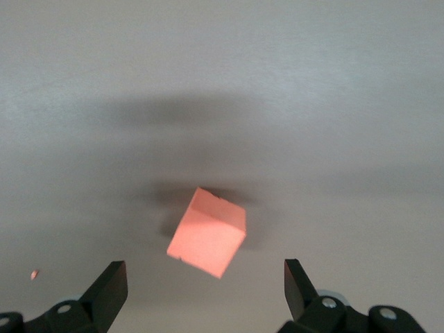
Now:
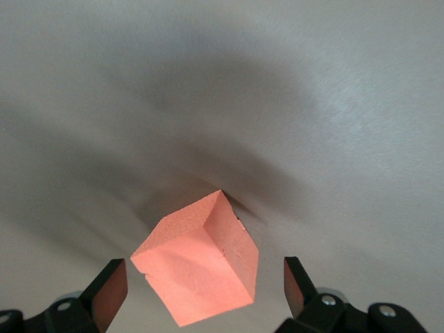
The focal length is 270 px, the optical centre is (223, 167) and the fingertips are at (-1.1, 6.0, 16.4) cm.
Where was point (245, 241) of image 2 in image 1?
[231, 207]
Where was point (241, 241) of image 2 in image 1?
[227, 207]
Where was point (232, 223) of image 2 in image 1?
[216, 201]
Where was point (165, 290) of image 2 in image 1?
[190, 251]
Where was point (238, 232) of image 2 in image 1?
[223, 204]
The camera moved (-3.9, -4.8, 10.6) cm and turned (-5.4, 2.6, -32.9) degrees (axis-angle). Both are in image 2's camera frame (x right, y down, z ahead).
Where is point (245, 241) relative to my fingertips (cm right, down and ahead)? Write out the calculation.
In image 1: (231, 207)
Lens distortion: small
Without the rotation = (231, 207) rotated by (5.4, -2.6, 32.9) degrees = (204, 177)
Disparity in y = 177 - 241 = -64 px
Pixels from centre = 177 - 167 = 10 px
Depth = (focal length * move down - pixels from centre * move ahead) / disparity = (270 * (-4.8) - 10 * 10.6) / (-64) = (-1296 - 106) / (-64) = -1402 / (-64) = 21.9 cm
Right of the camera = (x - centre x) * depth / focal length = (245 - 223) * 21.9 / 270 = 1.8 cm
Down from the camera = (y - centre y) * depth / focal length = (241 - 167) * 21.9 / 270 = 6.0 cm
From the fingertips = (right, down, depth) - fingertips = (1.8, 6.0, 21.9) - (-1.1, 6.0, 16.4) = (2.9, 0.0, 5.5) cm
If I closed now, would that point be between the fingertips? no
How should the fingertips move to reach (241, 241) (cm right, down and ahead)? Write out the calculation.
In image 1: (227, 207)
Lens distortion: small
Without the rotation = (227, 207) rotated by (5.4, -2.6, 32.9) degrees = (200, 175)
Disparity in y = 175 - 241 = -66 px
Pixels from centre = 175 - 167 = 8 px
Depth = (focal length * move down - pixels from centre * move ahead) / disparity = (270 * (-4.8) - 8 * 10.6) / (-66) = (-1296 - 84.8) / (-66) = -1380.8 / (-66) = 20.9 cm
Right of the camera = (x - centre x) * depth / focal length = (241 - 223) * 20.9 / 270 = 1.4 cm
Down from the camera = (y - centre y) * depth / focal length = (241 - 167) * 20.9 / 270 = 5.7 cm
From the fingertips = (right, down, depth) - fingertips = (1.4, 5.7, 20.9) - (-1.1, 6.0, 16.4) = (2.5, -0.3, 4.5) cm
If I closed now, would that point be between the fingertips? no
